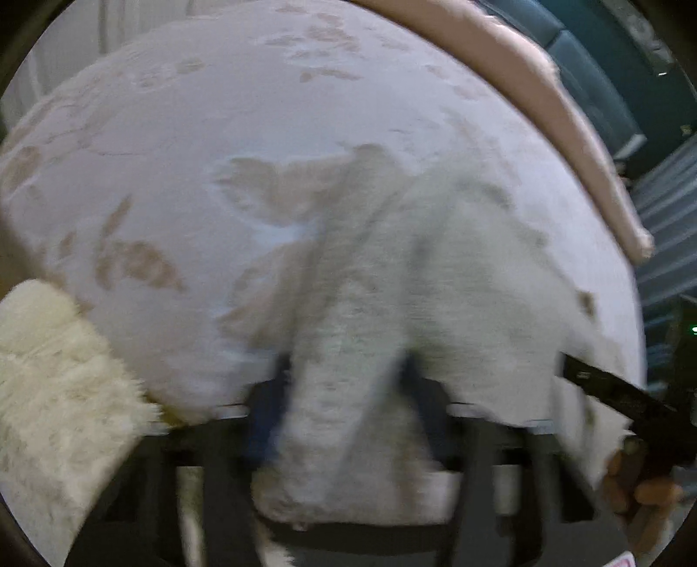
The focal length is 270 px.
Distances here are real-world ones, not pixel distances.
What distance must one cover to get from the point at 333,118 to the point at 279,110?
45 millimetres

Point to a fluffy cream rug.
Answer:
(56,370)

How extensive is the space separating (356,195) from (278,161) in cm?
5.3

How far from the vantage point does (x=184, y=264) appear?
0.112m

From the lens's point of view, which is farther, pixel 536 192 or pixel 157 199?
pixel 536 192

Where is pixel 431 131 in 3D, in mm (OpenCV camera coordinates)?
(88, -175, 239)

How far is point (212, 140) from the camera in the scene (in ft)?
0.435

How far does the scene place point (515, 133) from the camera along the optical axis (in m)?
0.395

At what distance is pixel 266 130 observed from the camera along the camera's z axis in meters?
0.151

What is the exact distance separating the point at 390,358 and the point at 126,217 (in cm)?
15.9

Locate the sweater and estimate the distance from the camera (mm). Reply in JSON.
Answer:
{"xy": [348, 327], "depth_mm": 125}

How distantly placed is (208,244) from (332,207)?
0.240ft

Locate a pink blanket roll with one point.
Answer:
(544, 87)

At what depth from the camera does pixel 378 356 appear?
12.6 centimetres

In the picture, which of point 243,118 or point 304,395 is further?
point 243,118

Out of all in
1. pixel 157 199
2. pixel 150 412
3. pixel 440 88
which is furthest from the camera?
pixel 440 88

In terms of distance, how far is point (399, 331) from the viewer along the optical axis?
133 mm

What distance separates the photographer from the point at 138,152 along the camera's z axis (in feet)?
0.362

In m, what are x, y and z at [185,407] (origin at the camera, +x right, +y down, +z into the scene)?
(-0.075, 0.051, 0.098)

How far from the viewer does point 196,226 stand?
11.8cm
